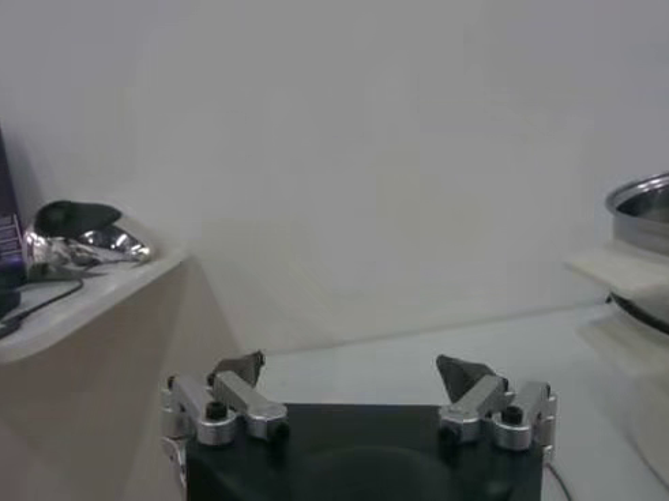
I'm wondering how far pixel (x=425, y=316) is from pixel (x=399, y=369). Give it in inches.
Just about 4.8 inches.

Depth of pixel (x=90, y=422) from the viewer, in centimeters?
That's 82.2 centimeters.

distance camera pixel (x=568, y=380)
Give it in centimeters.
Pixel (x=568, y=380) sits about 50.3 centimeters away.

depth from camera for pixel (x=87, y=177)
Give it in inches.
27.9 inches from the camera.

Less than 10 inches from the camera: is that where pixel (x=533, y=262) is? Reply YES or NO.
NO

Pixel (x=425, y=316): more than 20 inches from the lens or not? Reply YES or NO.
YES

